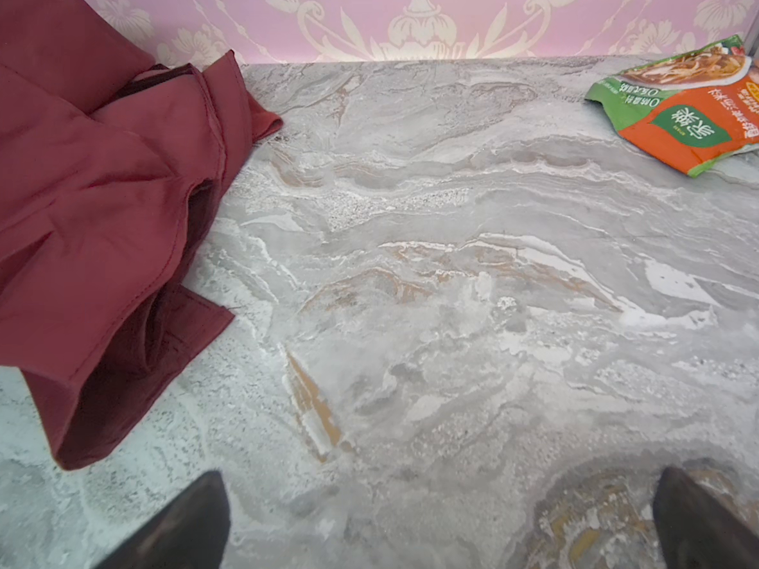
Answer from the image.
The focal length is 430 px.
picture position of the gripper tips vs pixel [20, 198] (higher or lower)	lower
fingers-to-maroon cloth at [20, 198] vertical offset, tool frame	1.6 centimeters up
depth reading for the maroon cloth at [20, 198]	20.0 centimeters
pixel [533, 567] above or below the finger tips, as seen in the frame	below
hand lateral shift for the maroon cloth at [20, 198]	19.0 centimeters left
